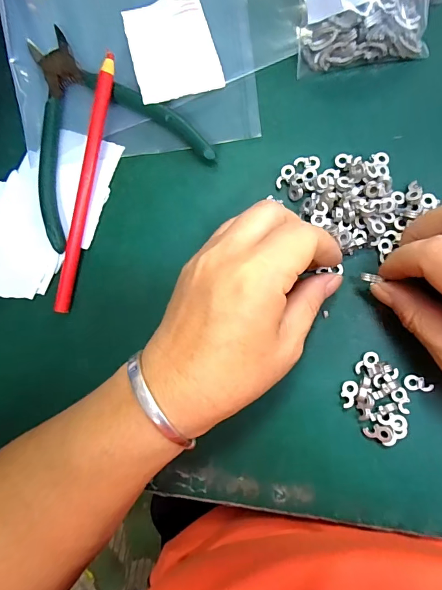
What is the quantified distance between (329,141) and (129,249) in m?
0.143

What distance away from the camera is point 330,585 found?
16.6 cm

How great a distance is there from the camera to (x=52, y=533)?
0.182 metres

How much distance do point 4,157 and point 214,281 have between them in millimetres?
198

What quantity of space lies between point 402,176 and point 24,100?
0.251 meters

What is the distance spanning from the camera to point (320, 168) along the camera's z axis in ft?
0.767

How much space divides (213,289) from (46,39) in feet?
0.754

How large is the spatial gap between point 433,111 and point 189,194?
0.156 m

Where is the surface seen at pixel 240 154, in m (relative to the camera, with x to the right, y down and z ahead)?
(0.012, -0.089, 0.242)

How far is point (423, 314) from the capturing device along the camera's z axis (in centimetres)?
18.9

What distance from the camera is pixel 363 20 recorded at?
0.218 meters

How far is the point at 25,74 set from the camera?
10.25 inches

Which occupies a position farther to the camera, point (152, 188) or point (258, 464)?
point (152, 188)

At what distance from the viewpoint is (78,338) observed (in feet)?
0.827

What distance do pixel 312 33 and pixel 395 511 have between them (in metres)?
0.284

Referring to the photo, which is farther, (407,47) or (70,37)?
(70,37)

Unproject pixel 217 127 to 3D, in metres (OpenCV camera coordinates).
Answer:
(-0.002, -0.107, 0.242)

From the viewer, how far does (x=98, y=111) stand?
23.7 cm

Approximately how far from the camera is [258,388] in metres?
0.175

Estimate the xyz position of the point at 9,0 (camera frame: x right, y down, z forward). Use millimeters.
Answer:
(-145, -202, 261)

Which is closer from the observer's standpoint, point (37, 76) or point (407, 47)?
point (407, 47)
